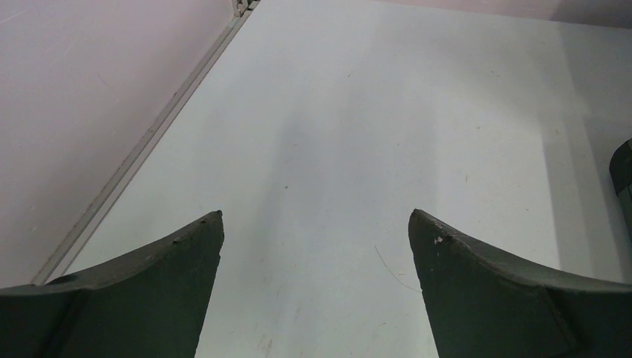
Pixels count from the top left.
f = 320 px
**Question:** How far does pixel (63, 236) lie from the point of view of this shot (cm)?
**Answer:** 31.1 centimetres

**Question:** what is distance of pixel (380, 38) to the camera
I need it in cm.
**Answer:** 40.6 centimetres

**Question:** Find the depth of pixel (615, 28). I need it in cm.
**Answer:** 40.2 centimetres

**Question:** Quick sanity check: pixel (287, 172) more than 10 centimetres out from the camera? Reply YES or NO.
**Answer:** YES

